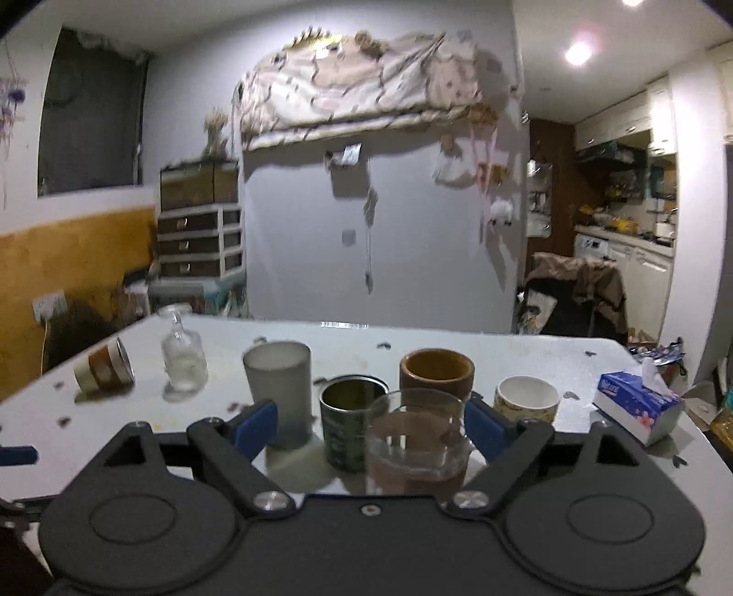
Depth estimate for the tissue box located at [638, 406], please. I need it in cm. 32.4 centimetres
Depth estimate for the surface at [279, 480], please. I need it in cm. 32.0 centimetres
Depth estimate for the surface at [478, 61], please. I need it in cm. 95.4 centimetres
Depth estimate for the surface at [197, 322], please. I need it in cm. 78.6 centimetres
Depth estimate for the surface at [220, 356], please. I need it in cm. 60.2 centimetres
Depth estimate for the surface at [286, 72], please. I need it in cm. 108.5 centimetres
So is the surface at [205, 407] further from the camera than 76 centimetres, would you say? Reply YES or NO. NO
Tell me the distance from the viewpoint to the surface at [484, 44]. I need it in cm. 93.3 centimetres
